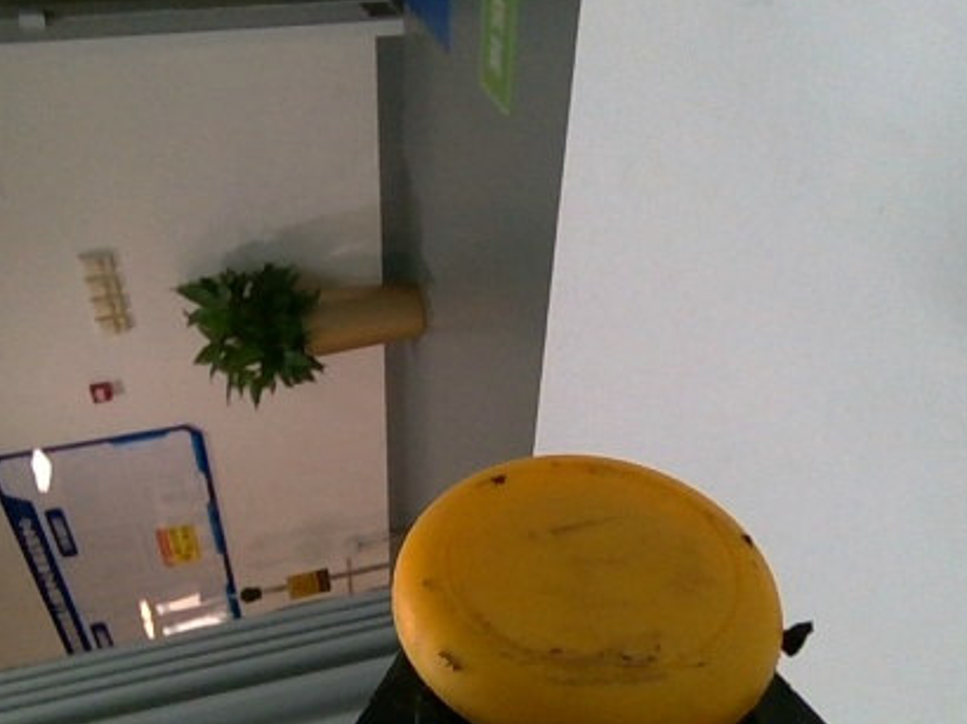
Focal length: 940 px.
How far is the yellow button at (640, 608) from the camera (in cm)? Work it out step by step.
Actual size ≈ 3.4 cm
Endpoints: (392, 608), (779, 608)
Apparent size = 779 - 392 = 387 px
Depth = focal length * actual size / apparent size = 940 * 3.4 / 387 = 8.3 cm
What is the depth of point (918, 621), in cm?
27.2
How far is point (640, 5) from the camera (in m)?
0.36
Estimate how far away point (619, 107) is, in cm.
39.0
